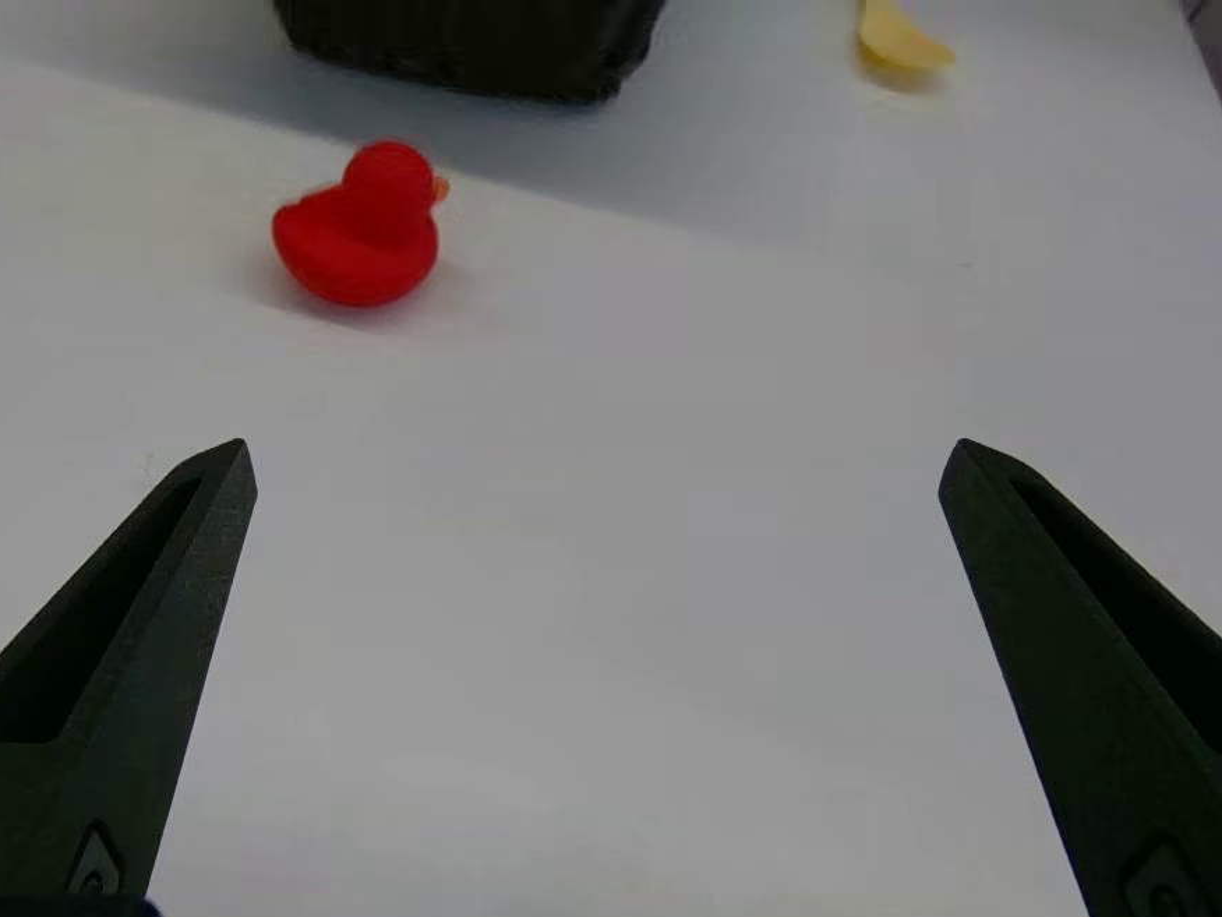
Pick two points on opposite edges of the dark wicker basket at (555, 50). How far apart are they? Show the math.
Physical size ≈ 13.3 cm
Edge pixels: (303, 51), (647, 51)
Apparent size = 647 − 303 = 344 px
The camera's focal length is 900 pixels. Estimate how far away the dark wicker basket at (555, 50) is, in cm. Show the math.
Depth = focal length × physical size / apparent size = 900 × 13.3 / 344 = 34.8 cm
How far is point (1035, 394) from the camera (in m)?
0.304
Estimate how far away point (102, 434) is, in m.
0.238
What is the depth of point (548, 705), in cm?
21.5
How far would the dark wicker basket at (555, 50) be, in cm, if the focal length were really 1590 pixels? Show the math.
Depth = focal length × physical size / apparent size = 1590 × 13.3 / 344 = 61.5 cm
